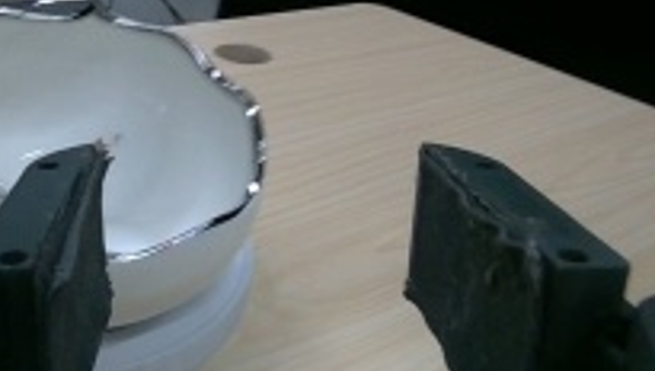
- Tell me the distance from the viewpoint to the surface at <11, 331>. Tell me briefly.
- Approximately 6.8 cm.
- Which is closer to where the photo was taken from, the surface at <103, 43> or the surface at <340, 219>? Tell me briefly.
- It looks like the surface at <103, 43> is nearer.
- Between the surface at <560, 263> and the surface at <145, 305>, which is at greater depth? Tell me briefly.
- The surface at <145, 305> is further away.
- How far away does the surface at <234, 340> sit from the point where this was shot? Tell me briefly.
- It's about 28.4 cm away.
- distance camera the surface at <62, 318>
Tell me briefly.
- Its depth is about 7.5 cm.
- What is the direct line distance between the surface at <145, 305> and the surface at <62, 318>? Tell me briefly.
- Best guess: 15.8 cm.
